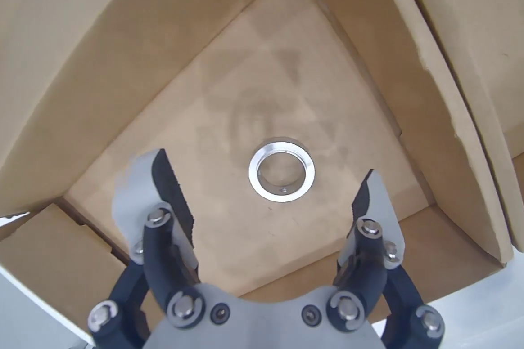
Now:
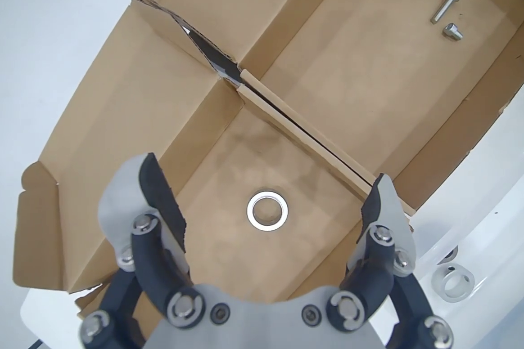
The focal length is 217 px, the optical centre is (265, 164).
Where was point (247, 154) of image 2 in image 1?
[272, 69]
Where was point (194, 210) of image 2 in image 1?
[166, 142]
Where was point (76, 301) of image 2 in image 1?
out of view
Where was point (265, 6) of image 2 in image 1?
out of view
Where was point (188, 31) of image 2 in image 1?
out of view
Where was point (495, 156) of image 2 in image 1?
out of view
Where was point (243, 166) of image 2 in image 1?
[260, 89]
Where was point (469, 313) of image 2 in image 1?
[469, 336]
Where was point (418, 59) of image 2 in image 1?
out of view
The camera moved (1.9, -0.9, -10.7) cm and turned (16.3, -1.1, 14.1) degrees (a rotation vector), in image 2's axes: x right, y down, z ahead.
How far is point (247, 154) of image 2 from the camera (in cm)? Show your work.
Match in image 1: (272, 69)
Lens distortion: small
Without the rotation = (272, 69) rotated by (-16.3, 1.1, -14.1) degrees = (261, 136)
Shift in y = 136 − 154 = -18 px
Pixels from centre = 136 − 164 = -28 px
Depth = (focal length × move down − pixels from centre × move ahead) ÷ shift = (217 × (-0.9) − (-28) × (-10.7)) ÷ (-18) = (-195.3 − 299.6) ÷ (-18) = -494.9 ÷ (-18) = 27.5 cm
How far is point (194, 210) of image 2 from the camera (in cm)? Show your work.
Match in image 1: (166, 142)
Lens distortion: small
Without the rotation = (166, 142) rotated by (-16.3, 1.1, -14.1) degrees = (174, 229)
Shift in x = 174 − 194 = -20 px
Pixels from centre = 174 − 265 = -91 px
Depth = (focal length × move right − pixels from centre × move ahead) ÷ shift = (217 × 1.9 − (-91) × (-10.7)) ÷ (-20) = (412.3 − 973.7) ÷ (-20) = -561.4 ÷ (-20) = 28.1 cm
